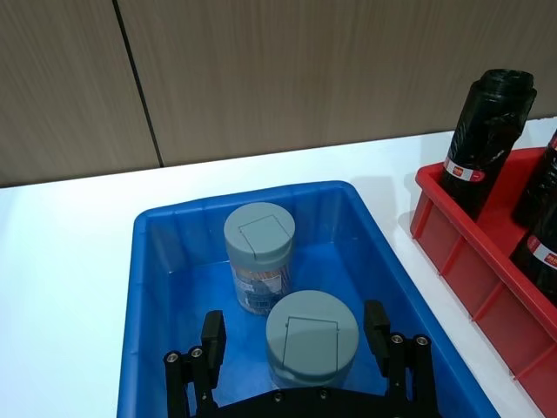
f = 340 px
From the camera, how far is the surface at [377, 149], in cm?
46.7 centimetres from the camera.
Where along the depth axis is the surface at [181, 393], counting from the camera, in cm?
I'd estimate 14.4 centimetres.
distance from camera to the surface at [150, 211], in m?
Its depth is about 0.260 metres.
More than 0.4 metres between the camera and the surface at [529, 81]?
no
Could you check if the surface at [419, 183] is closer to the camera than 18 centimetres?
no
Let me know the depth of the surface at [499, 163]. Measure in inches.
Roughly 10.1 inches.
